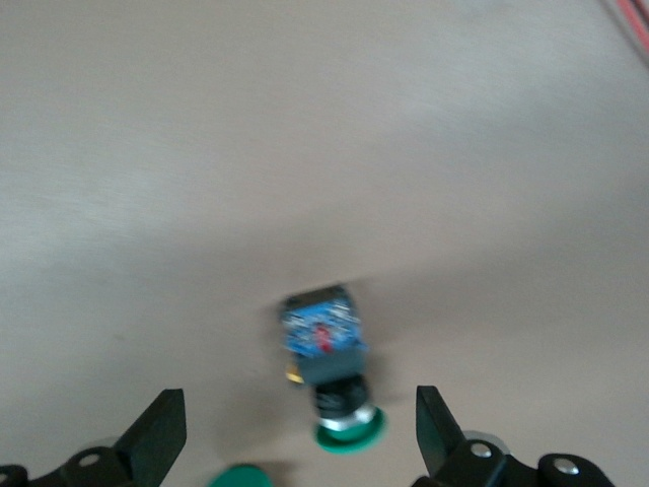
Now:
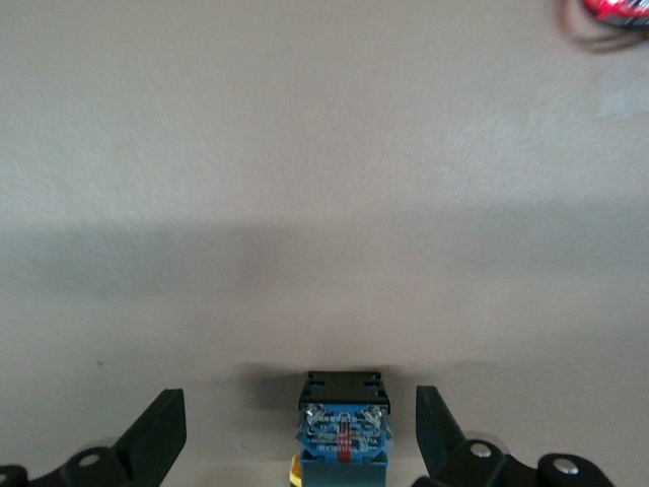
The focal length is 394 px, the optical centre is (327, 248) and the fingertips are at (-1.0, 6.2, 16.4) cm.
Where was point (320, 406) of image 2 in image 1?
[297, 315]
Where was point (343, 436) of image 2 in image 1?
[322, 334]
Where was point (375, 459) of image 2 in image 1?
[353, 344]
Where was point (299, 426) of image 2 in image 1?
[286, 336]
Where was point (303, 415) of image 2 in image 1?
[287, 326]
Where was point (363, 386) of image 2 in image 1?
[330, 293]
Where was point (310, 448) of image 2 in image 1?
[301, 350]
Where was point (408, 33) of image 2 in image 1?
out of view
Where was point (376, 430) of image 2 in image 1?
[347, 322]
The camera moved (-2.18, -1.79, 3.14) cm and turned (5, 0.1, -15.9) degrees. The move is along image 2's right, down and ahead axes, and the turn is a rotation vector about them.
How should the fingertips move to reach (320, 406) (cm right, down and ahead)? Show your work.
Same point in image 1: (297, 315)
Lens distortion: small
Without the rotation = (297, 315) rotated by (-5, -0.1, 15.9) degrees = (273, 339)
Disparity in y = 339 - 406 = -67 px
Pixels from centre = 339 - 248 = 91 px
Depth = (focal length · move down - pixels from centre · move ahead) / disparity = (394 · (-1.79) - 91 · 3.14) / (-67) = (-705.26 - 285.74) / (-67) = -991 / (-67) = 14.8 cm
Right of the camera = (x - centre x) · depth / focal length = (320 - 327) · 14.8 / 394 = -0.3 cm
Down from the camera = (y - centre y) · depth / focal length = (406 - 248) · 14.8 / 394 = 5.9 cm
From the fingertips = (right, down, depth) - fingertips = (-0.3, 5.9, 14.8) - (-1.0, 6.2, 16.4) = (0.7, -0.3, -1.6) cm
Between the fingers? yes
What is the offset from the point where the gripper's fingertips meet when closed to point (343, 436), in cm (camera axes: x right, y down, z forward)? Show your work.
Same point in image 1: (322, 334)
Lens distortion: small
Without the rotation = (322, 334) rotated by (-5, -0.1, 15.9) degrees = (292, 365)
Disparity in y = 365 - 436 = -71 px
Pixels from centre = 365 - 248 = 117 px
Depth = (focal length · move down - pixels from centre · move ahead) / disparity = (394 · (-1.79) - 117 · 3.14) / (-71) = (-705.26 - 367.38) / (-71) = -1072.64 / (-71) = 15.1 cm
Right of the camera = (x - centre x) · depth / focal length = (343 - 327) · 15.1 / 394 = 0.6 cm
Down from the camera = (y - centre y) · depth / focal length = (436 - 248) · 15.1 / 394 = 7.2 cm
From the fingertips = (right, down, depth) - fingertips = (0.6, 7.2, 15.1) - (-1.0, 6.2, 16.4) = (1.6, 1.0, -1.3) cm
Between the fingers? yes
